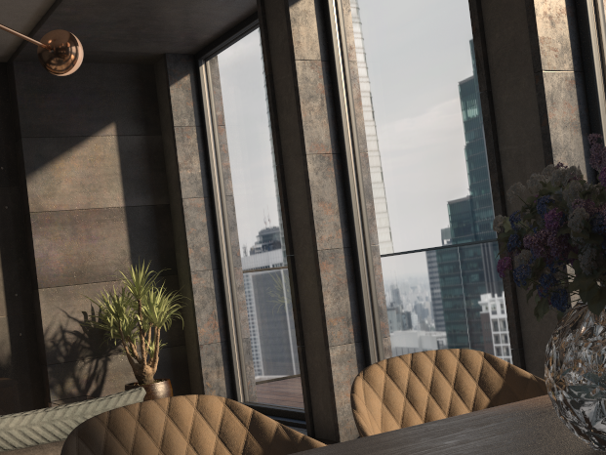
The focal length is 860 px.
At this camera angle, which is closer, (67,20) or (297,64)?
(297,64)

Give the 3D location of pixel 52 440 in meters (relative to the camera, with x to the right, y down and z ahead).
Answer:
(-0.68, 0.58, 2.28)

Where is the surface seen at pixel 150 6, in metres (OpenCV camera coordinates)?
(-1.04, -1.51, 5.91)

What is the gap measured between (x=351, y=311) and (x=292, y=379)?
1.11 m

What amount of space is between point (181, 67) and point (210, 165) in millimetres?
840

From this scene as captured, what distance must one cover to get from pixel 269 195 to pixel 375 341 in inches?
60.4

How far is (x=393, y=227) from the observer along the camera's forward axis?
519cm

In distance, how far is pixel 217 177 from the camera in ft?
23.3

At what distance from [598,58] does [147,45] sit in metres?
3.91

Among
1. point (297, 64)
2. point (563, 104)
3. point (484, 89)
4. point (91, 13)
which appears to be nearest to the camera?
point (563, 104)

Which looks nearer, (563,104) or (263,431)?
(263,431)

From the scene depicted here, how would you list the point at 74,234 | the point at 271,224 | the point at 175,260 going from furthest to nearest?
the point at 175,260 → the point at 74,234 → the point at 271,224

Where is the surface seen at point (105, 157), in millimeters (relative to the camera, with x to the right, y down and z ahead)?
(-1623, -574, 7055)

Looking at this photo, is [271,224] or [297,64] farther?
[271,224]

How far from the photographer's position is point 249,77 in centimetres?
654

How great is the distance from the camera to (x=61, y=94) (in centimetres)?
692

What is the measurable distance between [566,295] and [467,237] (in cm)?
359

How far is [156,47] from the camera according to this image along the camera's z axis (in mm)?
6889

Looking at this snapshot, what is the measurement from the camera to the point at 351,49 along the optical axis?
543 cm

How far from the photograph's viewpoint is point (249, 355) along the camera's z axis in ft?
22.5

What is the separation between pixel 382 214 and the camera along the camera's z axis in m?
5.28

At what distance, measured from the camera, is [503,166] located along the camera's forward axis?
13.3ft

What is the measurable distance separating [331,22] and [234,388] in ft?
10.1
